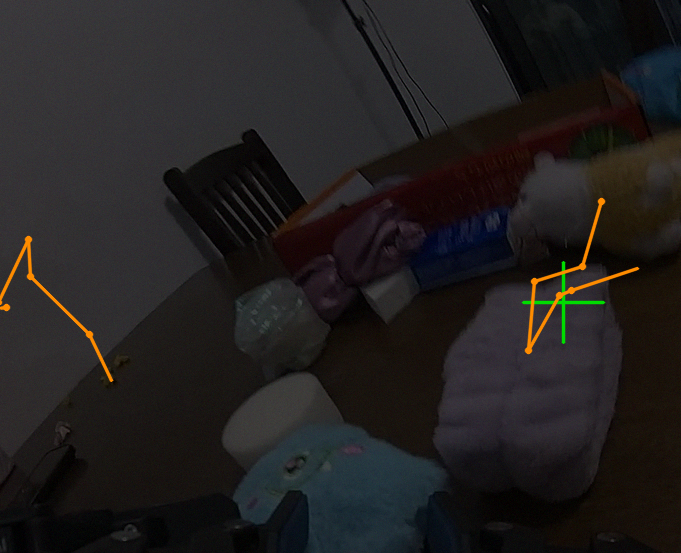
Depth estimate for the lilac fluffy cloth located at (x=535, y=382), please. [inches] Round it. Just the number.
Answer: 6
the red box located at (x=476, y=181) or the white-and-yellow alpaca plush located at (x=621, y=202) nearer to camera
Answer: white-and-yellow alpaca plush
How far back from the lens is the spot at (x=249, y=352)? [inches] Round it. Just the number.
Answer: 13
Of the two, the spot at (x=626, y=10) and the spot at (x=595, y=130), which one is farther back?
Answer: spot at (x=626, y=10)
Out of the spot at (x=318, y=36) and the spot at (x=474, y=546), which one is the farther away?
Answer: spot at (x=318, y=36)
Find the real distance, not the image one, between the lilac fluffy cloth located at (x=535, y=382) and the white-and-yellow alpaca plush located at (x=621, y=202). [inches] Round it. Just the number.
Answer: 6
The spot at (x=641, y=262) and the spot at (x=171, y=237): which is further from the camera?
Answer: spot at (x=171, y=237)
